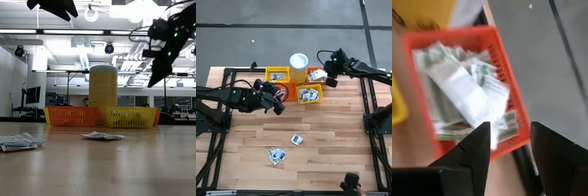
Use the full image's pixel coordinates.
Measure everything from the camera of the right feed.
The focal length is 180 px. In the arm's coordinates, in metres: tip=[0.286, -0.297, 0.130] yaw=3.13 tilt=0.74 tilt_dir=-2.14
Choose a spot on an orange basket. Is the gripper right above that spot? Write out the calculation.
Orange basket: at (465, 98)
Where the gripper would land: (456, 135)
Gap right in the picture ≈ -0.006 m, after correcting for the viewing angle (in raw pixels, the point is right of the landing spot)
Gap up in the picture ≈ 0.038 m
Picture right, in the arm's axes = (cos(yaw), sin(yaw)) = (cos(3.13), sin(3.13)) = (-1.000, 0.012)
Picture up, in the arm's axes = (-sin(yaw), cos(yaw)) = (-0.012, -1.000)
Move = gap right × picture right + gap up × picture up = -0.006 × (-1.000, 0.012) + 0.038 × (-0.012, -1.000) = (0.006, -0.038) m
Goal = tip + move = (0.286, -0.297) + (0.006, -0.038) = (0.292, -0.335) m
Length of the move = √(0.006² + (-0.038)²) = 0.038 m
Lined up (within 0.02 m)? 0.038 ≥ 0.02, so no
